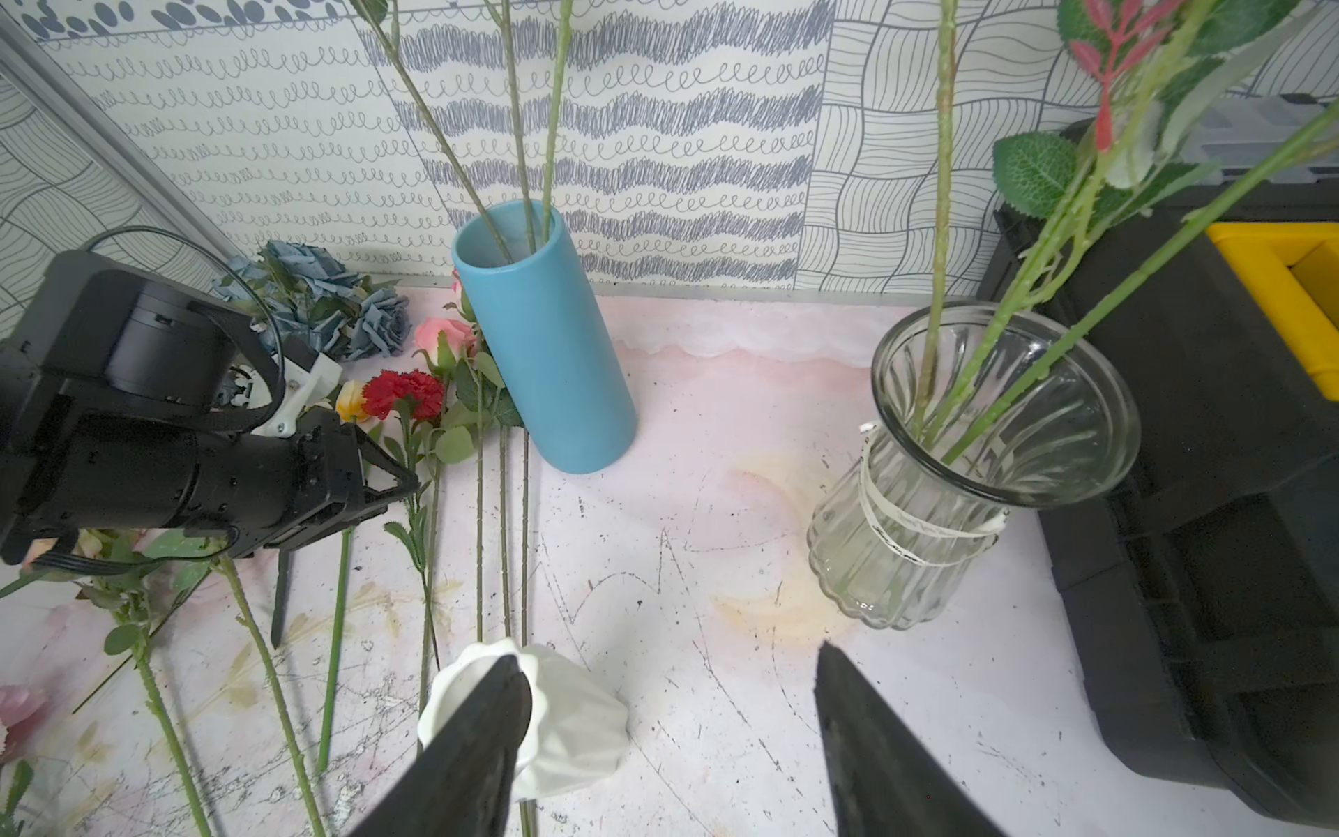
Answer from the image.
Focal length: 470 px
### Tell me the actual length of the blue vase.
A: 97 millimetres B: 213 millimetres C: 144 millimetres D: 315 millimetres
B

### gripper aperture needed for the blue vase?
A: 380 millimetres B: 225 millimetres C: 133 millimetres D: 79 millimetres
D

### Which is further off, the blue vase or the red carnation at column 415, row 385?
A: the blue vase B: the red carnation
B

